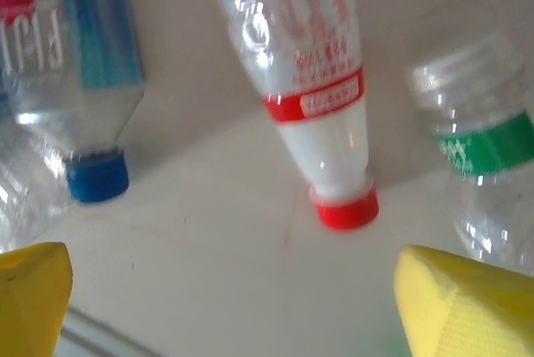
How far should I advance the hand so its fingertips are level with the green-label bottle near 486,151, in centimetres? 6.2cm
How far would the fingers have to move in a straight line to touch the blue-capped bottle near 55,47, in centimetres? 12.6cm
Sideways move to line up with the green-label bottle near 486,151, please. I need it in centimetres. 9.6cm to the right
